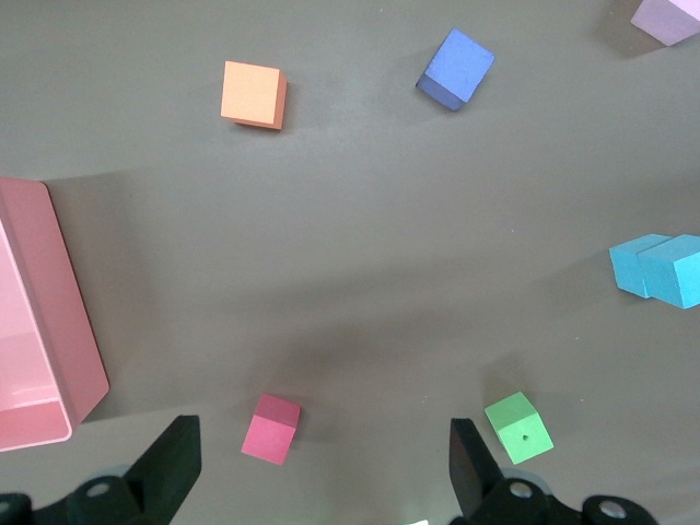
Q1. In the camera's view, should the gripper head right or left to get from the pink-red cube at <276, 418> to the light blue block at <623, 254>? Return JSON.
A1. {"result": "right"}

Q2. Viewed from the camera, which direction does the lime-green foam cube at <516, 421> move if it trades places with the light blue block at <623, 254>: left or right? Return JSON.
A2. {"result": "right"}

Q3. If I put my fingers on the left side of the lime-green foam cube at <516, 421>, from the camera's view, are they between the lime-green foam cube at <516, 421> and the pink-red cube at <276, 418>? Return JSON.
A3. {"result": "yes"}

